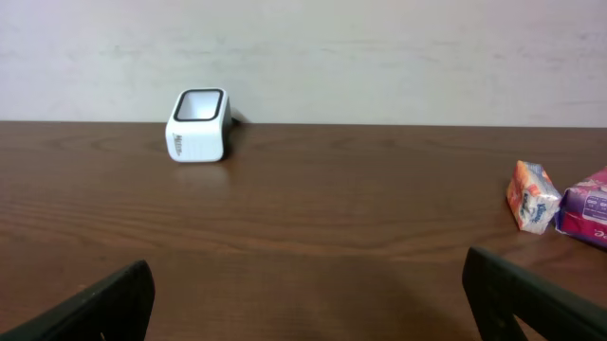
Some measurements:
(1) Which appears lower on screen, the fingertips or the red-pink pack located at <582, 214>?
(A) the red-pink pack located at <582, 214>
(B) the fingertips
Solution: (B) the fingertips
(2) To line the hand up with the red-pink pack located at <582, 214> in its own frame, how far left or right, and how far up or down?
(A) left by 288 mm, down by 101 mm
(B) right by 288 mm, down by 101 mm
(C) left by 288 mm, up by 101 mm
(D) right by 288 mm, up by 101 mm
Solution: (B) right by 288 mm, down by 101 mm
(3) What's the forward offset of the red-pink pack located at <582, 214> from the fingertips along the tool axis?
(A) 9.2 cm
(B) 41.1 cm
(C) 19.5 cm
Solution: (C) 19.5 cm
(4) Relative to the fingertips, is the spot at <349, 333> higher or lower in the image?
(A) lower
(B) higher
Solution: (A) lower
